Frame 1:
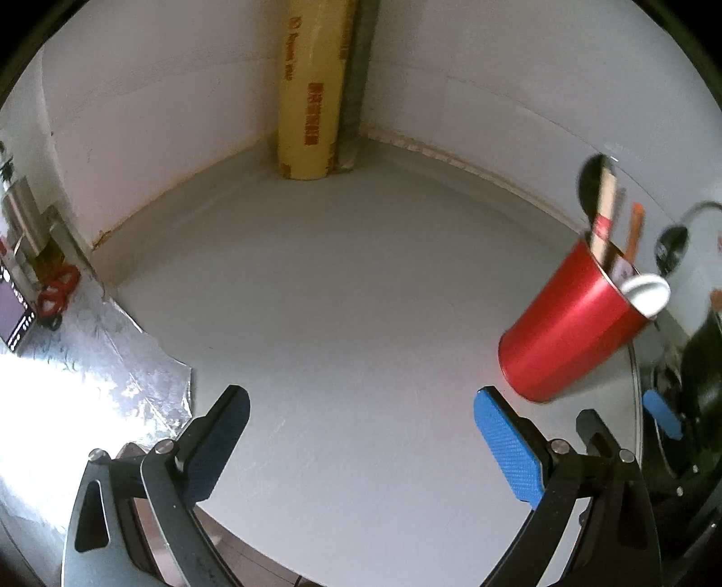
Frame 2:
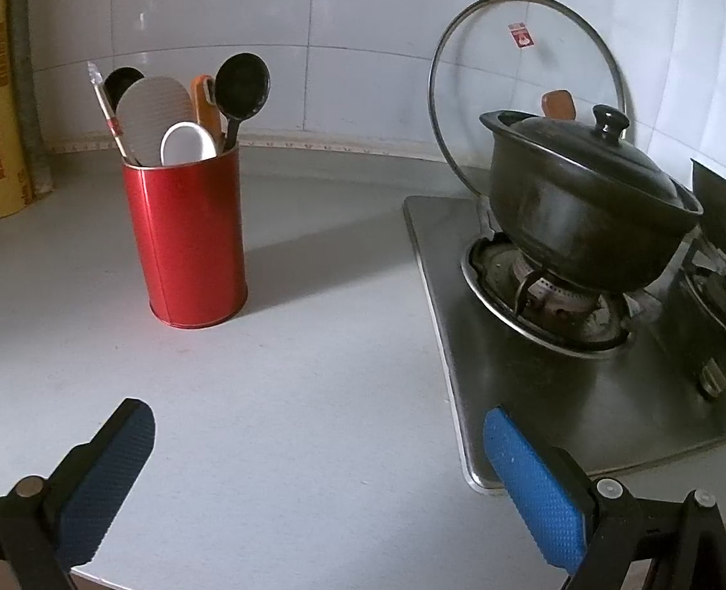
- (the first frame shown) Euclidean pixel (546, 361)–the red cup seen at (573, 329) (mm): 38
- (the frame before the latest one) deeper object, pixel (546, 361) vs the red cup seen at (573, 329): pixel (546, 361)
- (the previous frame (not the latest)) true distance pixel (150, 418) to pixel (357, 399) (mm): 160
